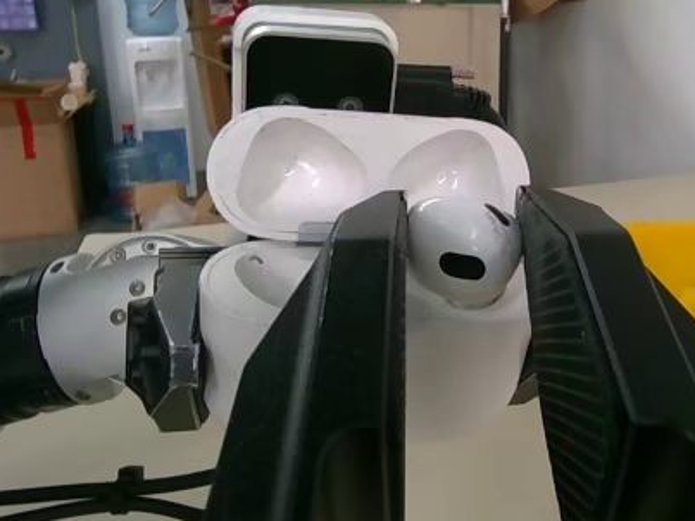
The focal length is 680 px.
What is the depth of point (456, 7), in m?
1.08
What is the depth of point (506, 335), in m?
0.10
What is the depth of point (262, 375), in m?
0.06
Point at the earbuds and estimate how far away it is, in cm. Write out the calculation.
Location: (464, 242)
Edges: (463, 197), (463, 307)
Size in pixels = 307 - 197 = 110 px
True size ≈ 1.6 cm
Distance = focal length * true size / size in pixels = 680 * 1.6 / 110 = 9.9 cm
